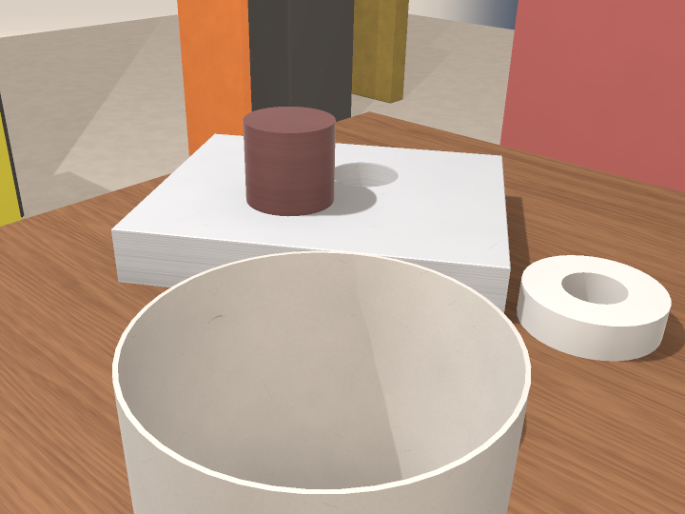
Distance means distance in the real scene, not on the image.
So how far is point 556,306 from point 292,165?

15.2 centimeters.

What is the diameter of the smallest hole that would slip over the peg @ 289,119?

5.1 centimeters.

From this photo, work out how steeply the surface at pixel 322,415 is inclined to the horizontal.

89°.

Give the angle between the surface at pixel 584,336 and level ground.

90°.

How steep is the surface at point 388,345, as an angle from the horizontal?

89°.

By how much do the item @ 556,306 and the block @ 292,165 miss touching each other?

0.7 centimeters.

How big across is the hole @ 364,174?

4.3 centimeters.

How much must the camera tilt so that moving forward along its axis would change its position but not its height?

27°.

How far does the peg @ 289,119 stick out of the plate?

4.7 centimeters.

